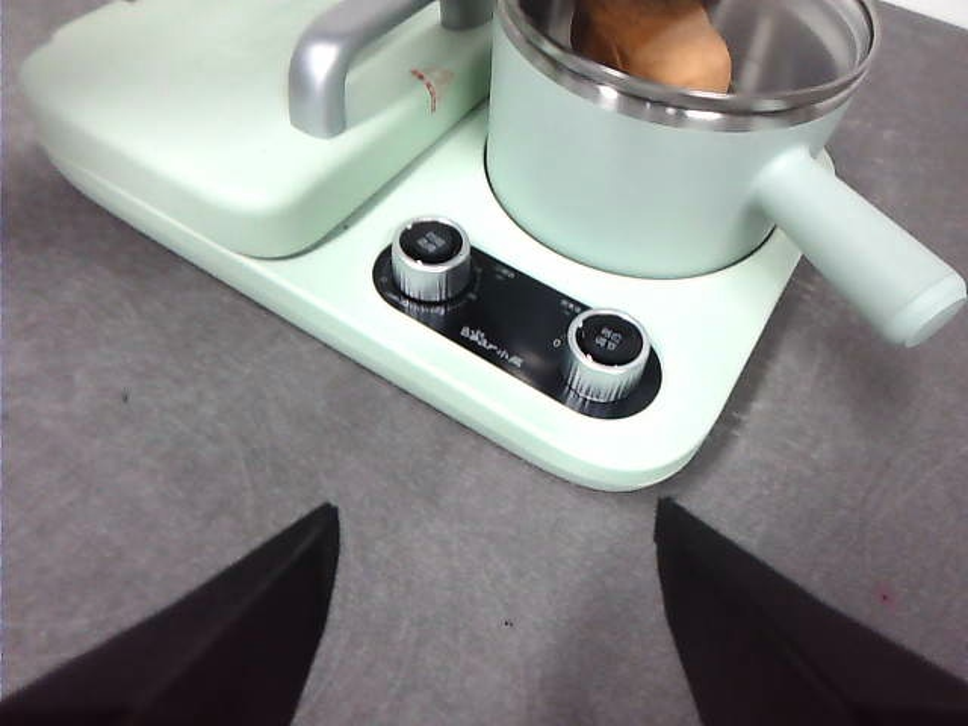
How distant is the potatoes near (654, 41) from the gripper fingertips? I'd put it at 240 millimetres.
